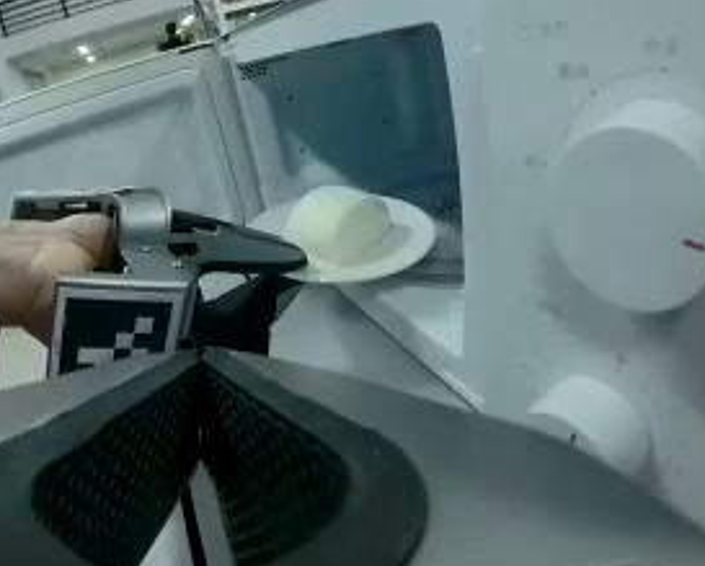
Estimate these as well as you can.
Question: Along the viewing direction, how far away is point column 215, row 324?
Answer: 23.1 centimetres

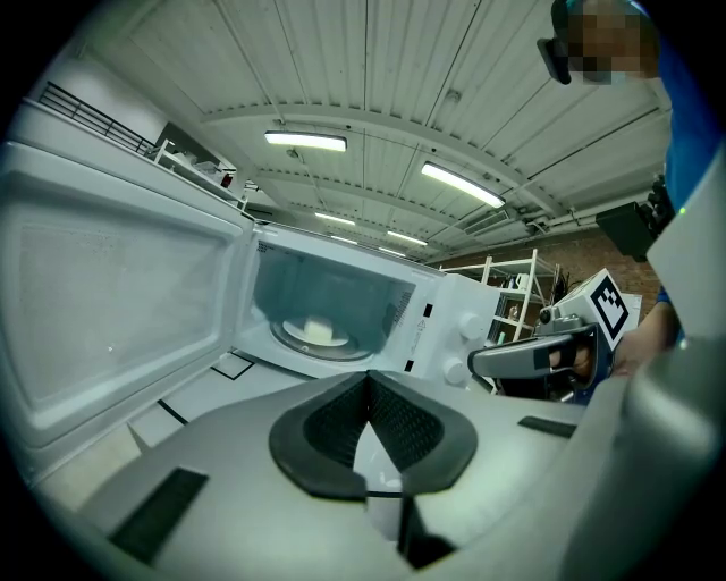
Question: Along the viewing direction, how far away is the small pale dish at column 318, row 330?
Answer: 34.8 centimetres

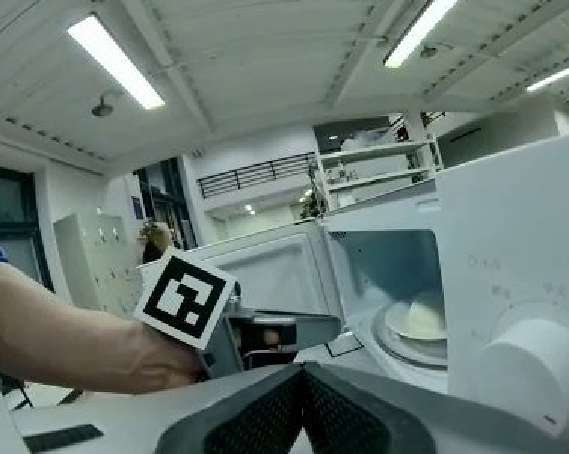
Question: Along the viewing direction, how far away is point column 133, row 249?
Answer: 310.3 centimetres

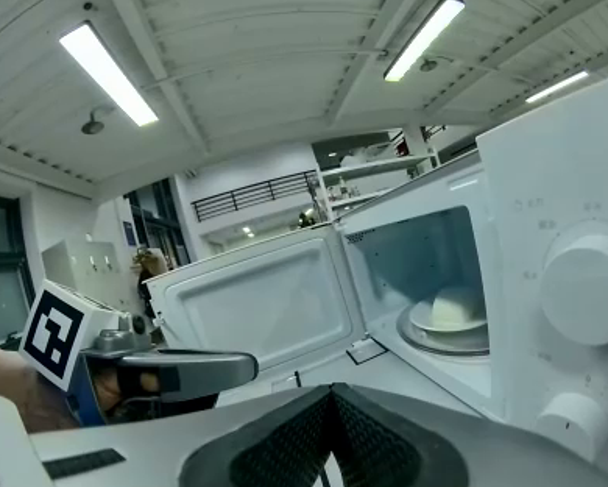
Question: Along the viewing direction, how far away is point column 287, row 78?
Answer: 242.8 centimetres

